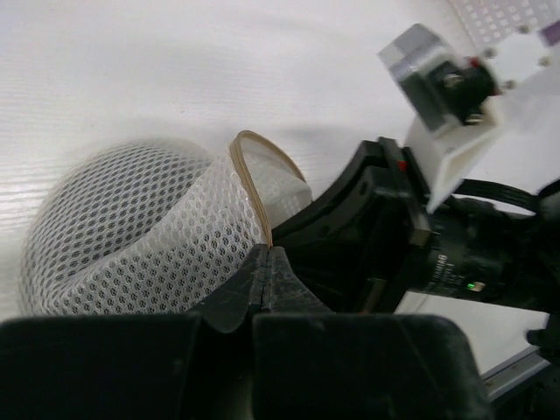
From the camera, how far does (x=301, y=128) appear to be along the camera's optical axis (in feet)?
0.967

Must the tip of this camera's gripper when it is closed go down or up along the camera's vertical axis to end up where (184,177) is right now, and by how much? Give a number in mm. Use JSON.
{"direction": "up", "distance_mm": 40}

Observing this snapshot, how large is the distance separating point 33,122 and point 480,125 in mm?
239

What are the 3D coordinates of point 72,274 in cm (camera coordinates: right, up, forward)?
(-11.0, -3.1, 17.8)

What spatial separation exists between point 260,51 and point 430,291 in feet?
0.729

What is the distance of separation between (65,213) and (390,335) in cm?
21.2

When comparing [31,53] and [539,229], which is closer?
[539,229]

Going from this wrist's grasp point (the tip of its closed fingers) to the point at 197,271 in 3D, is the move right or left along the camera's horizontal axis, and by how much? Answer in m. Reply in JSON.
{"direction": "left", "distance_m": 0.035}

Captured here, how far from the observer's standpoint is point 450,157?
14.4cm

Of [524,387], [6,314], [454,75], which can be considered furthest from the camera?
[524,387]

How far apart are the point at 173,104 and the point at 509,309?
46.6 centimetres

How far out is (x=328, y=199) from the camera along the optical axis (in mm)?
198

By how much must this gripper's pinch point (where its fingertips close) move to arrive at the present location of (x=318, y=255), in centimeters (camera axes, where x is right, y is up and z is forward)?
(2.6, -0.6, 4.2)

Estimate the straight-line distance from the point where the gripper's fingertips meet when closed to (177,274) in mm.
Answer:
49

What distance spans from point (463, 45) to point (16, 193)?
1.548 ft

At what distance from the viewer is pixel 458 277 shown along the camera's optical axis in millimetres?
177

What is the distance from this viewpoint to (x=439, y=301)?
0.372 metres

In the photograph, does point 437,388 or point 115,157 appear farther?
point 115,157

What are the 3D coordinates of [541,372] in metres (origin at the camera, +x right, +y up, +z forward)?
(0.349, -0.212, 0.457)

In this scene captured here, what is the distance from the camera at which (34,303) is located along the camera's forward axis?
182mm

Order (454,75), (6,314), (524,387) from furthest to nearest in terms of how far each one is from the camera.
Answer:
1. (524,387)
2. (6,314)
3. (454,75)

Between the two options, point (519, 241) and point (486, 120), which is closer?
point (486, 120)

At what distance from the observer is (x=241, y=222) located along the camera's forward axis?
6.56 inches

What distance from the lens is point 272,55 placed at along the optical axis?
0.933 feet

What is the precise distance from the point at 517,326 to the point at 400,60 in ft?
1.483

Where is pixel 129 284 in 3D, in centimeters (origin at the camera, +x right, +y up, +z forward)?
(-7.3, -3.3, 16.3)

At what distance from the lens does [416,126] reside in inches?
6.78
